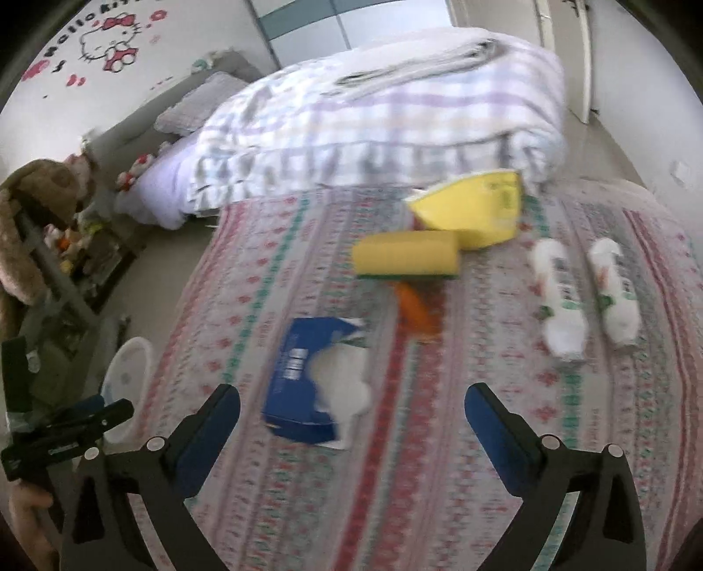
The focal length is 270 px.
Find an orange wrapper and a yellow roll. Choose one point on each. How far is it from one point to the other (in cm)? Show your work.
Orange wrapper: at (417, 314), depth ≈ 21.2 cm
Yellow roll: at (407, 258), depth ≈ 20.8 cm
Offset in the image plane ≈ 4.5 cm
Depth offset = 21.2 − 20.8 = 0.4 cm
Straight-line distance = √(offset in the image plane² + depth offset²) = √(4.5² + 0.4²) = 4.5 cm
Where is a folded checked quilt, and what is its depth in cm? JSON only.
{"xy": [374, 127], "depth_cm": 25.0}
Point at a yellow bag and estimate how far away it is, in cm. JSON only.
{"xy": [475, 211], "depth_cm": 21.9}
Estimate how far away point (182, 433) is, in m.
0.067
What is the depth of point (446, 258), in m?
0.194
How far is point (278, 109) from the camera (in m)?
0.350
